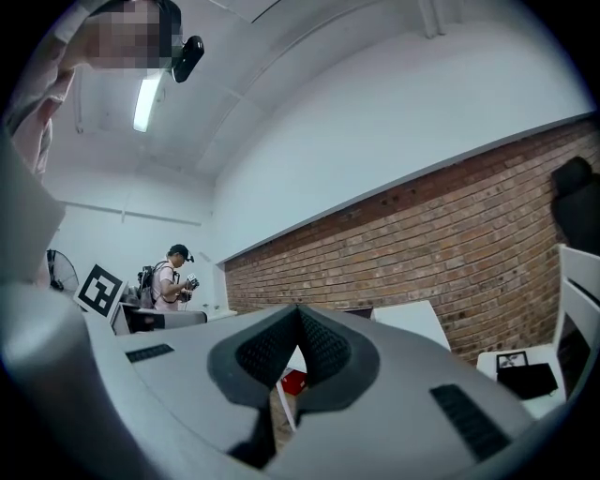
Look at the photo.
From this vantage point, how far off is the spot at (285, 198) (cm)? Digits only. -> 115.2
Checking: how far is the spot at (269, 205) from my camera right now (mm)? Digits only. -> 1274
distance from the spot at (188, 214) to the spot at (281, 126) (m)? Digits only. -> 2.008
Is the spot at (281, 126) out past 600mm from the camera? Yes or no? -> yes
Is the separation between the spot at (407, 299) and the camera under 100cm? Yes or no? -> yes
